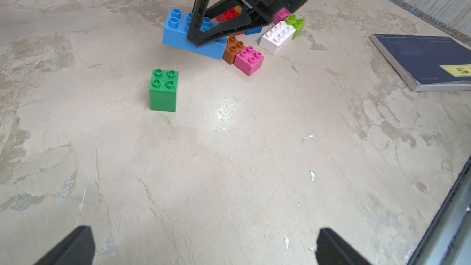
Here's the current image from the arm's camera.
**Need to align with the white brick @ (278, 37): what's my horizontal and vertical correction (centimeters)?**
11.4 cm to the right, 0.9 cm up

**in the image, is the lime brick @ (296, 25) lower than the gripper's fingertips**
no

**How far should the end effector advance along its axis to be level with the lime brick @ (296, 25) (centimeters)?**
35.8 cm

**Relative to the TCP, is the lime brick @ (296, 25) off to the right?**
yes

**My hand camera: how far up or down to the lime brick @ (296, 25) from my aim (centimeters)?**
2.2 cm up

